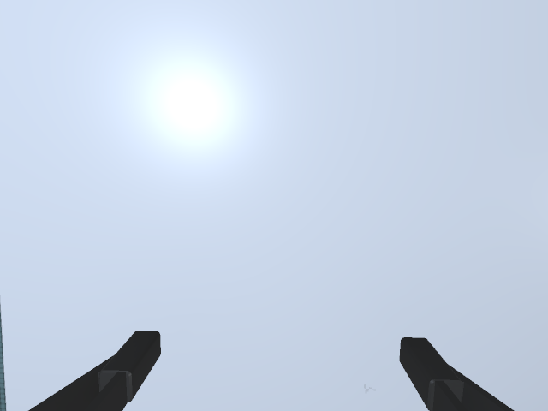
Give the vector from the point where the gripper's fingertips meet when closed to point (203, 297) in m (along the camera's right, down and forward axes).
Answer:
(-0.031, -0.014, 0.016)

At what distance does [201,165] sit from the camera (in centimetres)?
13.0

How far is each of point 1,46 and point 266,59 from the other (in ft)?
0.327

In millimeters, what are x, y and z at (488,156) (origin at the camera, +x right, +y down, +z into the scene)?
(82, -19, 127)

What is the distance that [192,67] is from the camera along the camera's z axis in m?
0.125

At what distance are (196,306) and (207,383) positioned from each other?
34 mm

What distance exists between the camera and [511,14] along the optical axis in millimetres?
120

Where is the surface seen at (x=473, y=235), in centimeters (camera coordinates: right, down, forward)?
(7.9, 1.2, 13.1)

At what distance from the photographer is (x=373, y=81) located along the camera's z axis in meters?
0.124

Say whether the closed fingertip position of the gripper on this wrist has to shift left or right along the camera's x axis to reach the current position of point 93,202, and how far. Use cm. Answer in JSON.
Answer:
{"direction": "left", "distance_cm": 7.3}

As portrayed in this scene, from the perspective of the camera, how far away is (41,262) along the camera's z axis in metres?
0.136

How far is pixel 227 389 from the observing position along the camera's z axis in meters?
0.142

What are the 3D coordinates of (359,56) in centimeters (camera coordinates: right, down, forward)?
(3.1, -5.5, 12.3)

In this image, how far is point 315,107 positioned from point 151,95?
6.2 cm

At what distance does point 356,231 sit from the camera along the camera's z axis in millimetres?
132

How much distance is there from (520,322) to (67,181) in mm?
190

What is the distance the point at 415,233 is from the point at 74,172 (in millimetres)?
136

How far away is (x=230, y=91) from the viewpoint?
12.6 cm

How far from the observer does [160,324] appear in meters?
0.139

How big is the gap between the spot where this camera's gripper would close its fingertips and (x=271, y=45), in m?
0.110

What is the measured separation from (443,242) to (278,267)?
6.6 cm
